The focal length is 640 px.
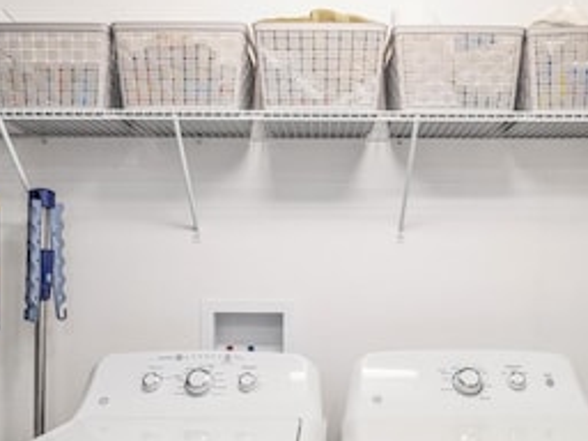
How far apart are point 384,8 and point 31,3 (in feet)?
3.58

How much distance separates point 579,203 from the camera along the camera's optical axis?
6.48 feet

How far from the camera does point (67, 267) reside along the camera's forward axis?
2.03 m

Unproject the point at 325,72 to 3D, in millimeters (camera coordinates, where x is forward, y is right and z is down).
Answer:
(1718, 86, -377)

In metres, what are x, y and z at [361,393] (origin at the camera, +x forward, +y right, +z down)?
(1.62, 0.18, 0.46)

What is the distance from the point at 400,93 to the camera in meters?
1.74

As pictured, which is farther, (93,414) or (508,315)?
(508,315)

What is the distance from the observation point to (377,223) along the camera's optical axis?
78.8 inches

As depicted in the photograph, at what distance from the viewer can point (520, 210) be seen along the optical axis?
1.98 metres

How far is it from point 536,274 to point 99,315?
1.38 metres

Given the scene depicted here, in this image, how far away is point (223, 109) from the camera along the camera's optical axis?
1.74 meters

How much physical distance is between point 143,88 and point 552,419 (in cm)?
135

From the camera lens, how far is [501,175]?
199 centimetres

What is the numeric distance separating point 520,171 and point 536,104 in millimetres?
330

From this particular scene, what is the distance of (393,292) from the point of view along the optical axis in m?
1.98

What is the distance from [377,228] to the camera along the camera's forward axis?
200 cm

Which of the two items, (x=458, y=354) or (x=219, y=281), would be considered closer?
(x=458, y=354)

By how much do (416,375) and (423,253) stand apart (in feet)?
1.53

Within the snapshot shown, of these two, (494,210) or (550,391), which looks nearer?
(550,391)

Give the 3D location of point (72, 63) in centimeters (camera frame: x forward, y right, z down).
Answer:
(176, -57, -40)

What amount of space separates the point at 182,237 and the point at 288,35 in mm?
702
